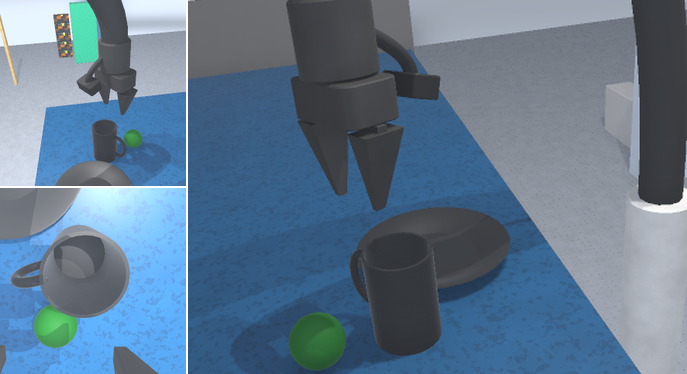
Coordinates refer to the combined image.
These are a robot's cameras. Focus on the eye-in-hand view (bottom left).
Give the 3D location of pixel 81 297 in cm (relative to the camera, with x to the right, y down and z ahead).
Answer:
(-1.2, 1.7, 19.5)

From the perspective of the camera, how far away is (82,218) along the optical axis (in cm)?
23.5

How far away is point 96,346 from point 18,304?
13.5 centimetres

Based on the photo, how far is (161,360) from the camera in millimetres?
323

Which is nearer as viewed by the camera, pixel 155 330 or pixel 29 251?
pixel 29 251

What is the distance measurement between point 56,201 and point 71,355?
226mm

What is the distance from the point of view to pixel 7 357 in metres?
0.289

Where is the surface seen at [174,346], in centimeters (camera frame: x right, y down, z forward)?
(13.4, 10.8, 31.6)

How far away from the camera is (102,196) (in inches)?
9.03

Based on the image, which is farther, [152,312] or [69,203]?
[152,312]

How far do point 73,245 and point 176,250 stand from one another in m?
0.141

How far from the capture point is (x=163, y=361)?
32.4 cm

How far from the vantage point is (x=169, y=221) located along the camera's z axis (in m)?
0.248

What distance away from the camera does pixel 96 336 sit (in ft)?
0.963

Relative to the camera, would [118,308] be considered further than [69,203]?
Yes

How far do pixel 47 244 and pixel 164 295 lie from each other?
18.1 centimetres

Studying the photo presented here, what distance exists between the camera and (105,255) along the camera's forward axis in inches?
9.59
